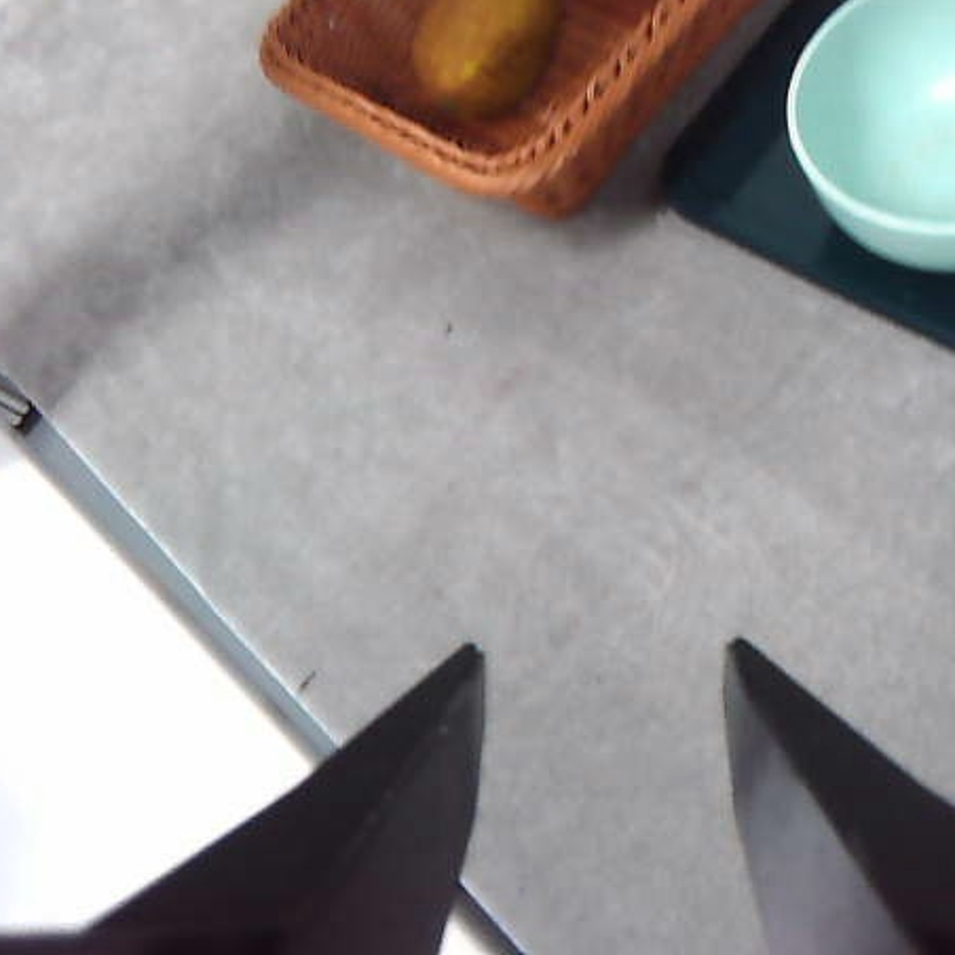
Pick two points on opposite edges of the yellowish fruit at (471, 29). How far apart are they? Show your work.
Real span ≈ 5.5 cm
Edge pixels: (431, 4), (540, 73)
Apparent span = √((540 − 431)² + (73 − 4)²) = 129 px
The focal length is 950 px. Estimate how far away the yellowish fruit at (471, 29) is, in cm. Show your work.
Depth = focal length × real span / apparent span = 950 × 5.5 / 129 = 40.5 cm
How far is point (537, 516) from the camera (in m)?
0.367
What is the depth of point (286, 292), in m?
0.459
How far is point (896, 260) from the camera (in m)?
0.343
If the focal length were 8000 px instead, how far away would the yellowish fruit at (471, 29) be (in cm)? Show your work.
Depth = focal length × real span / apparent span = 8000 × 5.5 / 129 = 341.1 cm
